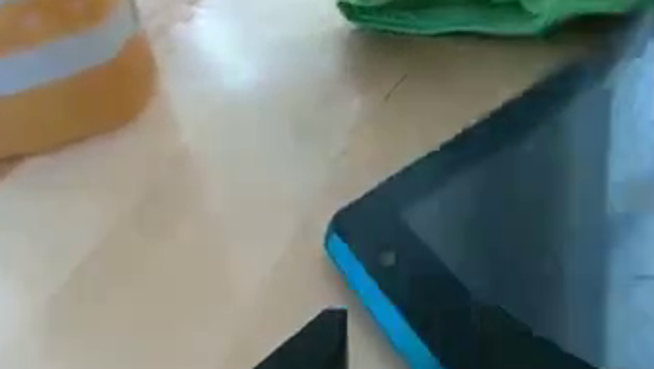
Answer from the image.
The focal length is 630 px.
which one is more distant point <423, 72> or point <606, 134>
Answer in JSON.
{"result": "point <423, 72>"}

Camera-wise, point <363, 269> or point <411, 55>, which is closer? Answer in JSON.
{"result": "point <363, 269>"}

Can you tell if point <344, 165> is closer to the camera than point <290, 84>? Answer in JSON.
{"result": true}

